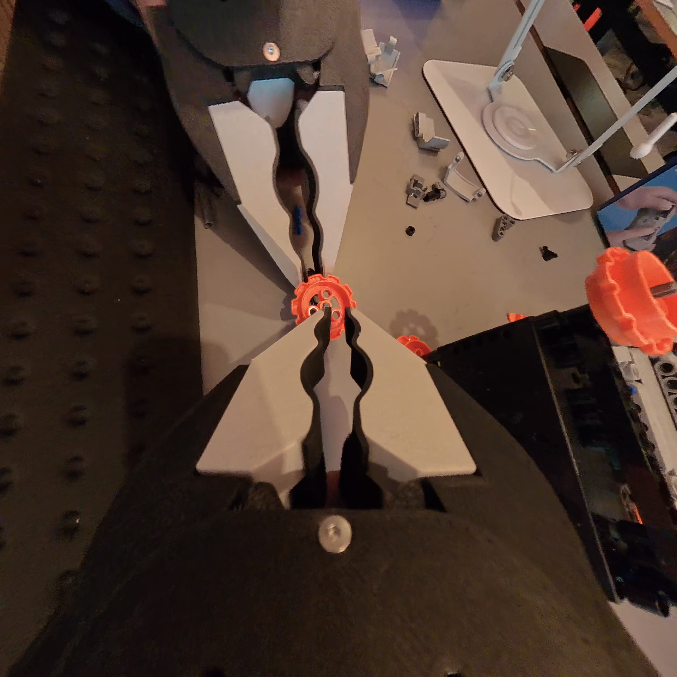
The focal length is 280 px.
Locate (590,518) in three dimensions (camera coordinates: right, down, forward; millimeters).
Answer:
(92, 65, 103)

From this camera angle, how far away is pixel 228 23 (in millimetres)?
114

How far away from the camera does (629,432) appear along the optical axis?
0.101 m

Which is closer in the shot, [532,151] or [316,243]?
[316,243]

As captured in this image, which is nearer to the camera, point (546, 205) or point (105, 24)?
point (105, 24)

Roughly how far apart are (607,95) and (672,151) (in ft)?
7.269

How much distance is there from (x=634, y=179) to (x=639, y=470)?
0.511m

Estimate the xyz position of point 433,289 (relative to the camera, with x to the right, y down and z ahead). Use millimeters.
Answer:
(79, -41, 236)

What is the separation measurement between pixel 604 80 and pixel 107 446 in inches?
32.17

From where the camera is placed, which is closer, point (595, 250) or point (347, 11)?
point (347, 11)

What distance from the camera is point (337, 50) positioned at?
0.429 ft

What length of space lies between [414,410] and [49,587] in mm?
157

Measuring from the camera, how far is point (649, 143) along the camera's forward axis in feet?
0.656

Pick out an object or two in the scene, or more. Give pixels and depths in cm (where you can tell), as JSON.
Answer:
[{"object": "blue box", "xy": [641, 212], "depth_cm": 29.7}, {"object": "small blue pin", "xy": [297, 219]}]

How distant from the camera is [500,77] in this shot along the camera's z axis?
342mm

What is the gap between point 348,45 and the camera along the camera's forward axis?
13.1 centimetres

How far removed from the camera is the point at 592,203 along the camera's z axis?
34.8 centimetres

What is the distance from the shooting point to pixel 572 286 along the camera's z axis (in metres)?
0.288
